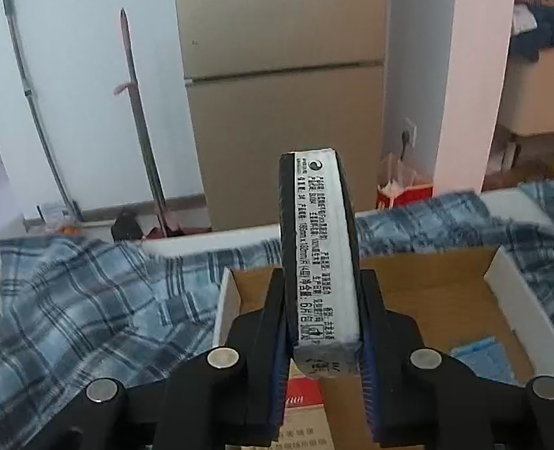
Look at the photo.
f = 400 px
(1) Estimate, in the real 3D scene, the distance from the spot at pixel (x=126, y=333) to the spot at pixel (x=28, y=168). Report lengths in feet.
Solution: 5.1 ft
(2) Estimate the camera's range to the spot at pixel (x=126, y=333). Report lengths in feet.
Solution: 1.1 ft
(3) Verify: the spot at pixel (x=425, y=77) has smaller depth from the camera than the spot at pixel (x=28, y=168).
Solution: Yes
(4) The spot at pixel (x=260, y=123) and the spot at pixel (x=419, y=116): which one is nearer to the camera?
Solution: The spot at pixel (x=260, y=123)
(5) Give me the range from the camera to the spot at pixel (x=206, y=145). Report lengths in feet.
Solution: 3.4 ft
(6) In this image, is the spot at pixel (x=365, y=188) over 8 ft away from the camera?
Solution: No
